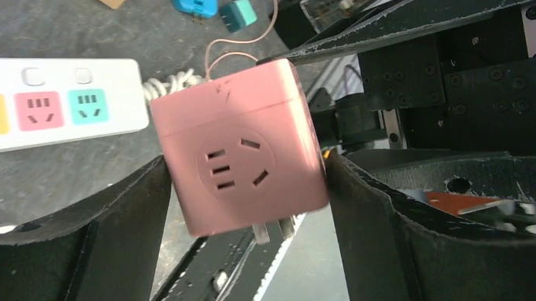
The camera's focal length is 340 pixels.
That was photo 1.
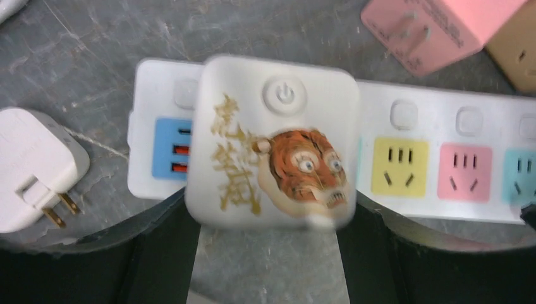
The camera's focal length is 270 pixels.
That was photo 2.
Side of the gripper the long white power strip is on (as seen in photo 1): left
